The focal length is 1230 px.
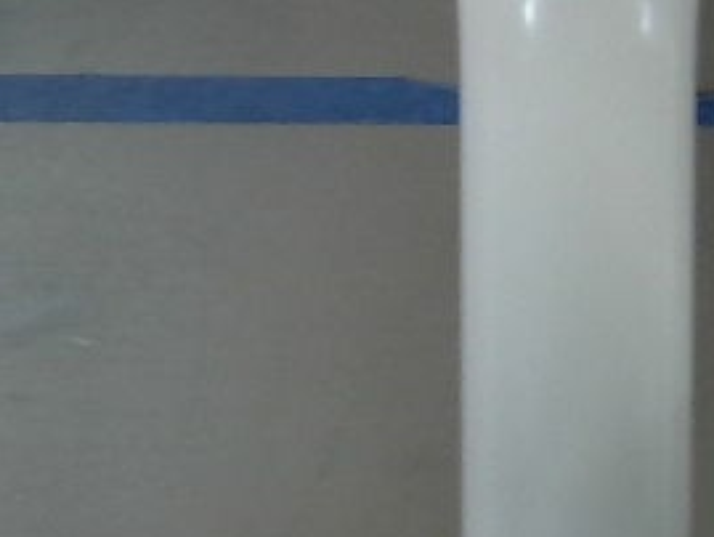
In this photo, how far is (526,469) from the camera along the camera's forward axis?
12.3cm

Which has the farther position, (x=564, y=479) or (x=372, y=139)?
(x=372, y=139)

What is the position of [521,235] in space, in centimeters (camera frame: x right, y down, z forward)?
(1.6, -0.3, 12.3)

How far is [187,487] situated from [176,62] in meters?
0.10

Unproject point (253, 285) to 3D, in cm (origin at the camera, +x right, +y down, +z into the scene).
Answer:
(-2.3, 0.4, 27.5)

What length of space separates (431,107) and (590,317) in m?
0.14

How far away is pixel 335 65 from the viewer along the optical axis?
0.25m

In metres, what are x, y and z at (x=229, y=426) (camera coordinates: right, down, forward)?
(-0.030, 0.037, 0.292)

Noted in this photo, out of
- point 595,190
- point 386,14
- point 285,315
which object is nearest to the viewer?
point 595,190

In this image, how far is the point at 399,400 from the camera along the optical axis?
0.936 feet

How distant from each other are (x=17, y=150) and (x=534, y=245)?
0.561 ft

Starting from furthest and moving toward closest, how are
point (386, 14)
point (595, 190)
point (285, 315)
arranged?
point (285, 315), point (386, 14), point (595, 190)

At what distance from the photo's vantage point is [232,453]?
295 mm

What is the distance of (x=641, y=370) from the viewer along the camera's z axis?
12.1cm

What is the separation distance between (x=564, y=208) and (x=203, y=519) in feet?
0.67

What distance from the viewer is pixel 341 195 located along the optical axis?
0.27 m

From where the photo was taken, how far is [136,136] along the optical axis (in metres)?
0.26

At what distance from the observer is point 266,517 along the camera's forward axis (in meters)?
0.30

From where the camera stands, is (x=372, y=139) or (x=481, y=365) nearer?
(x=481, y=365)

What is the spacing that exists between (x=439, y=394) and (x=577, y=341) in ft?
0.54

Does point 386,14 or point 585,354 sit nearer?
point 585,354

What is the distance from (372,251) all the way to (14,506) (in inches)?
4.46

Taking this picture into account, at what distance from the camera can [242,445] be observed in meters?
0.29
